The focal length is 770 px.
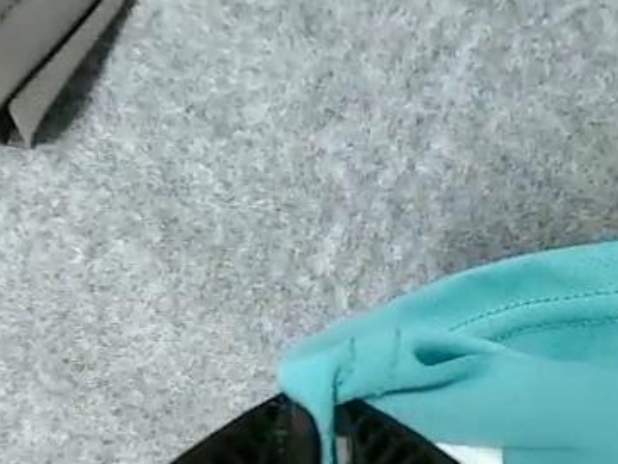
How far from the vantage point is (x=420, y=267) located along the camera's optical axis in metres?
0.193

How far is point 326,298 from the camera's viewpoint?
0.196 meters

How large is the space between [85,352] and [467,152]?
0.111 metres

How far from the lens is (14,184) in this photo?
0.652 ft

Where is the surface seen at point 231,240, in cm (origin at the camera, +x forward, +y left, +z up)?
(19.6, 1.9, -0.2)

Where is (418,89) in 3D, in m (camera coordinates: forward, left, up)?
(0.186, -0.026, 0.034)

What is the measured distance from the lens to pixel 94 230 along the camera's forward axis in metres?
0.199

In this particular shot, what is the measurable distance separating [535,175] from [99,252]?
111mm

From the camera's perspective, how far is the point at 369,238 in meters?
0.193

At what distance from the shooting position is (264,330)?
0.655 feet

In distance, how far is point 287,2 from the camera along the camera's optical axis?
0.608ft

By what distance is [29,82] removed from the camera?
0.181 metres

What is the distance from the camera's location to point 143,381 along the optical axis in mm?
205

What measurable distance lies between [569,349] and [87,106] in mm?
129

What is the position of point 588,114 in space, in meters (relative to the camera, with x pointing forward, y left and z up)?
(0.184, -0.067, 0.028)

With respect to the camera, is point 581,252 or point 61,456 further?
point 61,456

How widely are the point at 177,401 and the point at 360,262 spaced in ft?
0.203

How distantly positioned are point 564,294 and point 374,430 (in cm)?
7.4

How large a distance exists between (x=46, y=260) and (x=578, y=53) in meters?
0.140
